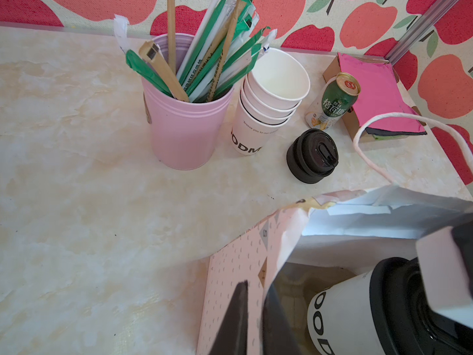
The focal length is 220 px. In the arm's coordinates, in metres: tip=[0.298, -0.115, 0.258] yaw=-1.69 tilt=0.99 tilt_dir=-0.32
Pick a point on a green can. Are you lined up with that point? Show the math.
Green can: pixel (335, 101)
Going straight down, the gripper lands at: (198, 293)
Gap right in the image ≈ 0.216 m
Gap up in the image ≈ 0.303 m
Image right, in the arm's axes = (cos(yaw), sin(yaw)) = (cos(-1.69), sin(-1.69)) = (-0.119, -0.993)
Image up, in the arm's axes = (-sin(yaw), cos(yaw)) = (0.993, -0.119)
Move = gap right × image right + gap up × image up = 0.216 × (-0.119, -0.993) + 0.303 × (0.993, -0.119) = (0.275, -0.251) m
Goal = tip + move = (0.298, -0.115) + (0.275, -0.251) = (0.573, -0.366) m
Distance to move = √(0.275² + (-0.251)²) = 0.372 m
Lined up (within 0.02 m)? 0.372 ≥ 0.02, so no
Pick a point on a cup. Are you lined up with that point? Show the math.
Cup: pixel (278, 76)
Going straight down, the gripper lands at: (198, 293)
Gap right in the image ≈ 0.075 m
Gap up in the image ≈ 0.267 m
Image right, in the arm's axes = (cos(yaw), sin(yaw)) = (cos(-1.69), sin(-1.69)) = (-0.119, -0.993)
Image up, in the arm's axes = (-sin(yaw), cos(yaw)) = (0.993, -0.119)
Move = gap right × image right + gap up × image up = 0.075 × (-0.119, -0.993) + 0.267 × (0.993, -0.119) = (0.256, -0.106) m
Goal = tip + move = (0.298, -0.115) + (0.256, -0.106) = (0.554, -0.221) m
Distance to move = √(0.256² + (-0.106)²) = 0.277 m
Lined up (within 0.02 m)? 0.277 ≥ 0.02, so no
